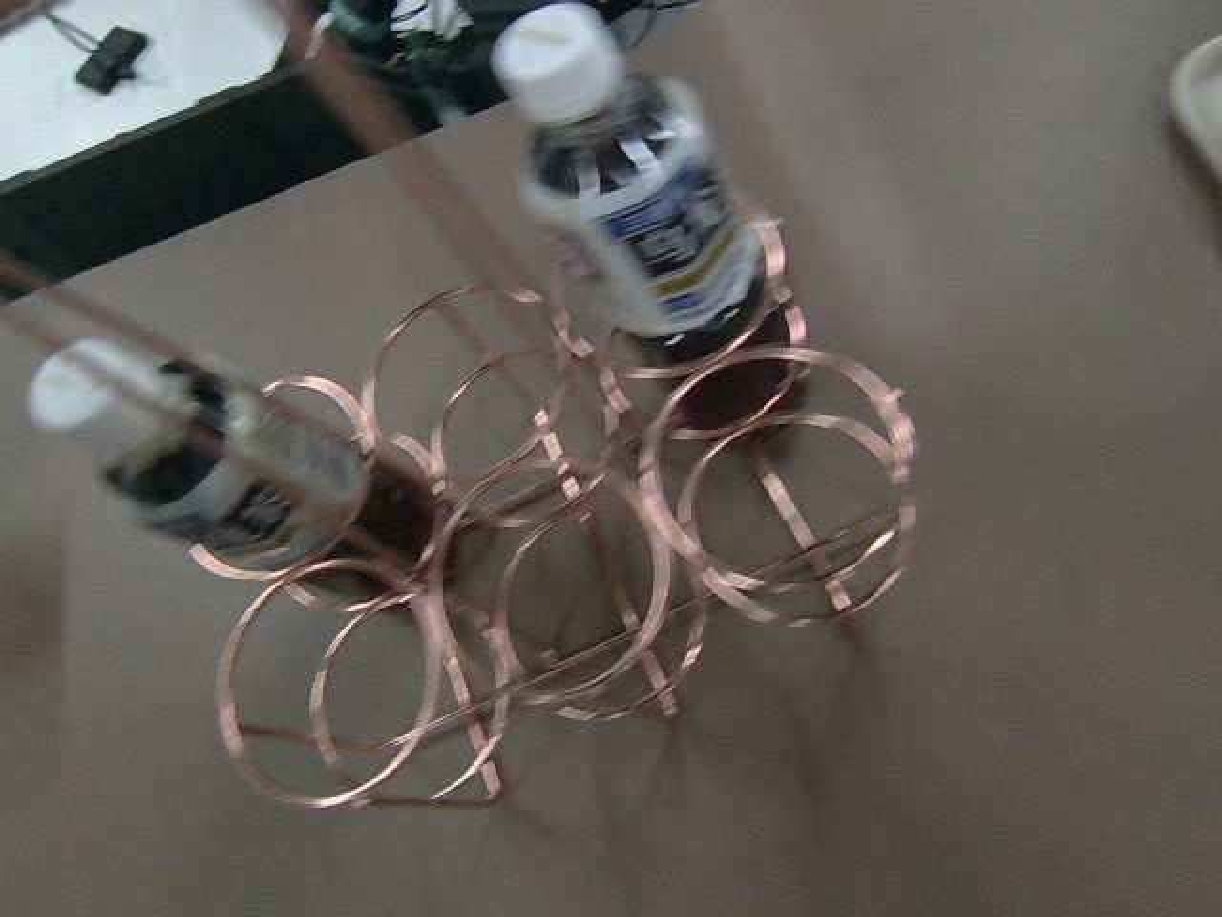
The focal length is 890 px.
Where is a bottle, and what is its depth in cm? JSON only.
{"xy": [96, 392], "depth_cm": 24.7}
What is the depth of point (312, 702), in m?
0.431
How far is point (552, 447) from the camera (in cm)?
44.7
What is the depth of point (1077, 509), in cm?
36.7
